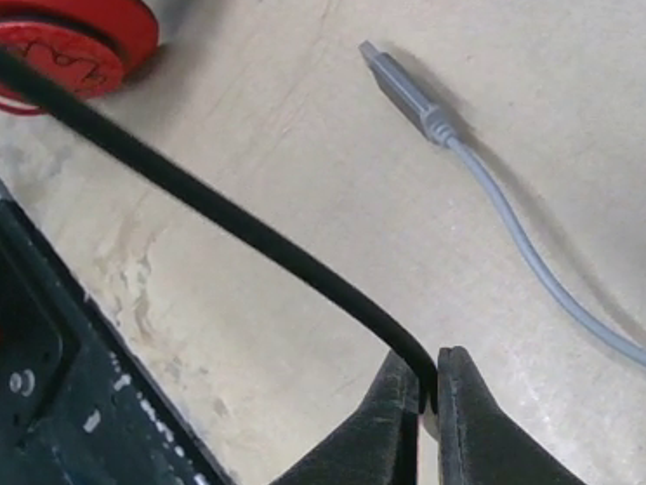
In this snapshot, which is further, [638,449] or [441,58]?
[441,58]

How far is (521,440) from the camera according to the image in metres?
0.092

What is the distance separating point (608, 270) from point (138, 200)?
9.73 inches

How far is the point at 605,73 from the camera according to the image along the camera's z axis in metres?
0.228

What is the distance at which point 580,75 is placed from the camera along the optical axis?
0.234 meters

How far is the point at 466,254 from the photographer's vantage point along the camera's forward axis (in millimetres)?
254

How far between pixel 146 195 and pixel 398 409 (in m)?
0.299

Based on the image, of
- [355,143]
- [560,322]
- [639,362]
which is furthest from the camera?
[355,143]

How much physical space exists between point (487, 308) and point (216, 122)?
16.9 centimetres

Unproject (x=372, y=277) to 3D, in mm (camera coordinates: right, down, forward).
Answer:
(19, 13, 281)

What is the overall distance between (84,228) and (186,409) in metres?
0.129

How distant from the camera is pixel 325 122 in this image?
1.013 ft

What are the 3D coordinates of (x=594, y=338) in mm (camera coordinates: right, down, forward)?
(82, 29, 218)

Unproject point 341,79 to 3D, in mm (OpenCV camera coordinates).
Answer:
(8, -65, 306)

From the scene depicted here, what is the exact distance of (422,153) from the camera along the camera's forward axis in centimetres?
27.3

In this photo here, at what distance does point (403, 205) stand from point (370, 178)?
0.79 inches

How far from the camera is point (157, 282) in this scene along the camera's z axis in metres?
0.370

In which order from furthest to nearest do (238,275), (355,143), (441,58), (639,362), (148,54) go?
(148,54) > (238,275) > (355,143) > (441,58) > (639,362)

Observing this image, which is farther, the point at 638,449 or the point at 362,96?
the point at 362,96

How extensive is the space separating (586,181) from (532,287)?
1.47 inches

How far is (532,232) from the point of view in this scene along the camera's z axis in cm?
23.8

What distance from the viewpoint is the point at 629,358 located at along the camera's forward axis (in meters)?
0.210

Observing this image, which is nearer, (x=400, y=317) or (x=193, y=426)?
(x=400, y=317)
